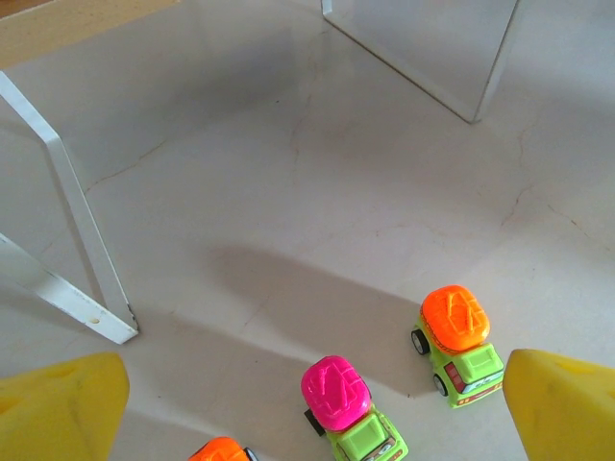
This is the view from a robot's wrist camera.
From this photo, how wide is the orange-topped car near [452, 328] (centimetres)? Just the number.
3.2

